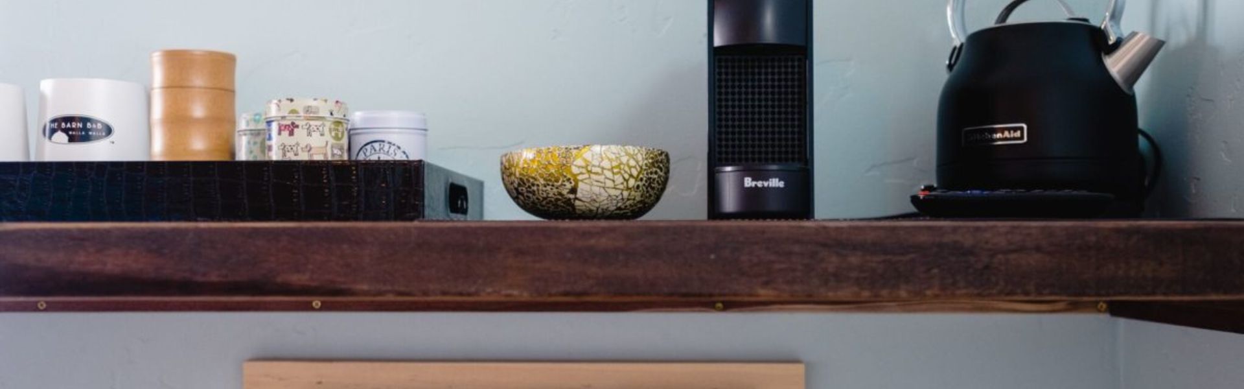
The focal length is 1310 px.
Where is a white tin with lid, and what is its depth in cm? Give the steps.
Position in the image: (389, 135)
Opposite edges: (350, 135), (427, 135)
Apparent size = 427 − 350 = 77 px
Real size ≈ 6.6 cm
Distance = focal length × real size / apparent size = 1310 × 6.6 / 77 = 112.3 cm
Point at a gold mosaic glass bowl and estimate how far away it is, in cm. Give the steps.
Position in the image: (586, 181)
Opposite edges: (501, 181), (668, 179)
Apparent size = √((668 − 501)² + (181 − 179)²) = 167 px
Real size ≈ 13.8 cm
Distance = focal length × real size / apparent size = 1310 × 13.8 / 167 = 108.3 cm
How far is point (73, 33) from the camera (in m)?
1.308
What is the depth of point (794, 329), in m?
1.284
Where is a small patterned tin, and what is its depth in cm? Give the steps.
Position in the image: (308, 129)
Opposite edges: (267, 128), (345, 131)
Apparent size = √((345 − 267)² + (131 − 128)²) = 78 px
Real size ≈ 6.4 cm
Distance = focal length × real size / apparent size = 1310 × 6.4 / 78 = 107.5 cm
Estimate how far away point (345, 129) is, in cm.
110.8
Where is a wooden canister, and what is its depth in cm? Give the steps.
Position in the image: (193, 105)
Opposite edges: (192, 160), (193, 50)
Apparent size = √((193 − 192)² + (160 − 50)²) = 110 px
Real size ≈ 9.5 cm
Distance = focal length × real size / apparent size = 1310 × 9.5 / 110 = 113.1 cm
